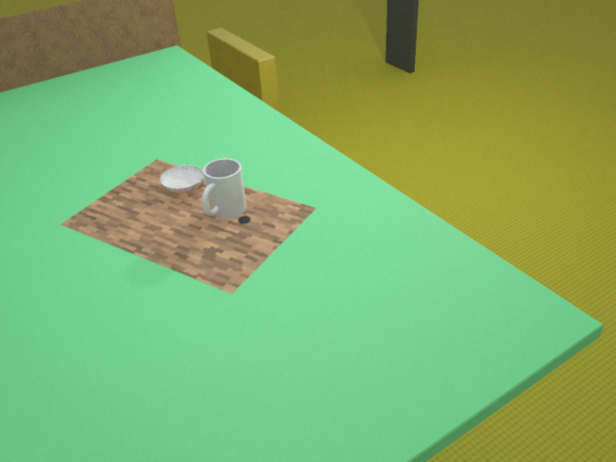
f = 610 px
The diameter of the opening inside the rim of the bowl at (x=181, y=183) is 0.086 m.
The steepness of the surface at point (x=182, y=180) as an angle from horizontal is 1°.
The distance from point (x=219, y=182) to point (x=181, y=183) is 0.177 m.
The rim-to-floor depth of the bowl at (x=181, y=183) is 0.017 m.
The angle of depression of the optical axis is 37°.
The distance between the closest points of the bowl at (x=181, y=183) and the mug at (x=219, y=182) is 0.053 m.
